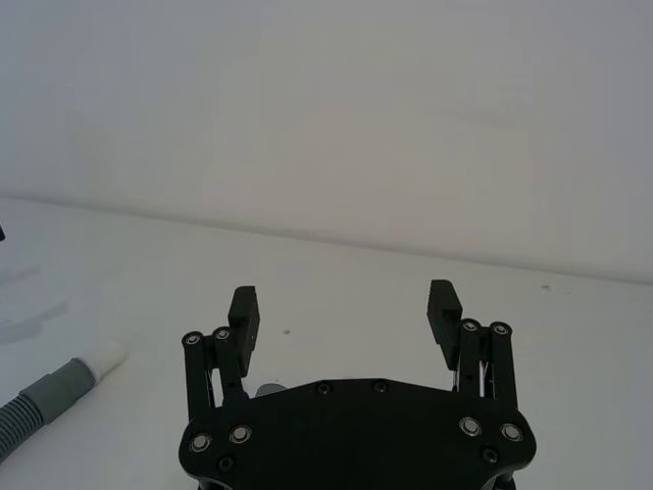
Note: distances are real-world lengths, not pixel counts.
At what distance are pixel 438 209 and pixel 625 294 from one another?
0.205 metres

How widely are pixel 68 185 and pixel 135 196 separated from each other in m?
0.092

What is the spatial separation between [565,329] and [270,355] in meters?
0.261

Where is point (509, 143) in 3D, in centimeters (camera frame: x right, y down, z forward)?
(17.1, -9.6, 37.7)

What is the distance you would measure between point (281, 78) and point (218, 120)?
0.085 meters

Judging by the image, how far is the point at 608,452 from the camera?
0.258 metres

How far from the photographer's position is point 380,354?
0.324 meters

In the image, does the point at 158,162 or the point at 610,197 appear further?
the point at 158,162

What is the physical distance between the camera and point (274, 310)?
0.364 m

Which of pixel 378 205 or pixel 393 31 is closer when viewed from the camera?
pixel 393 31

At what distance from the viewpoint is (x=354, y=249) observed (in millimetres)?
456

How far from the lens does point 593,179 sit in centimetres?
37.7

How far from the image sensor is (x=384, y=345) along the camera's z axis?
1.089ft

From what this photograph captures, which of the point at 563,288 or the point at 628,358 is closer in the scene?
the point at 628,358

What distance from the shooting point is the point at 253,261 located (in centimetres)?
42.7

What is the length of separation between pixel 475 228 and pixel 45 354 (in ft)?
1.343

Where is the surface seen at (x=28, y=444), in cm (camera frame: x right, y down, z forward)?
(-18.8, 12.5, 24.9)

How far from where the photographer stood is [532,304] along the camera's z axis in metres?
0.383

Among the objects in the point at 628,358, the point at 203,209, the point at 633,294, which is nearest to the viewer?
the point at 628,358

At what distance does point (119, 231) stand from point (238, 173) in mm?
156

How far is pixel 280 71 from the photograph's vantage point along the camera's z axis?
388 mm

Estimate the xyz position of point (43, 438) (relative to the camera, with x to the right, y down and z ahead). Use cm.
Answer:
(-18.2, 12.4, 25.3)

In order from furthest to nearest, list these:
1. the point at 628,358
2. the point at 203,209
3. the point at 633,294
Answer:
the point at 203,209
the point at 633,294
the point at 628,358
